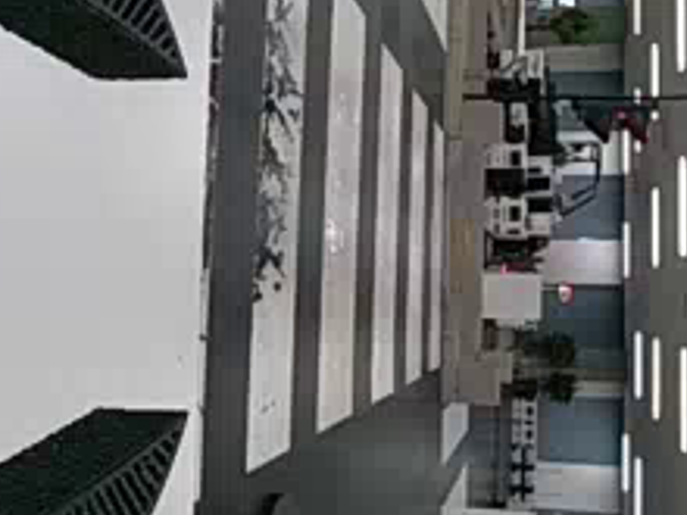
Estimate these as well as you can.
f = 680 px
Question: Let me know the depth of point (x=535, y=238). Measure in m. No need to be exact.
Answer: 10.0

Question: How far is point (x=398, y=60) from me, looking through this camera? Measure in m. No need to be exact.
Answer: 4.6

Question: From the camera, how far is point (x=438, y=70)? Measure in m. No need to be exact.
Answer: 6.1

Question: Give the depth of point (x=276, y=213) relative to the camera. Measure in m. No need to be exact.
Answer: 2.7

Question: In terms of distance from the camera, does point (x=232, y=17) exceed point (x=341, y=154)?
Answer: no

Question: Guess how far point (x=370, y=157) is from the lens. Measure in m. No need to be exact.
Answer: 4.0

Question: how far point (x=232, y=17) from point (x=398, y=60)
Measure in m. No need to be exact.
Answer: 2.5

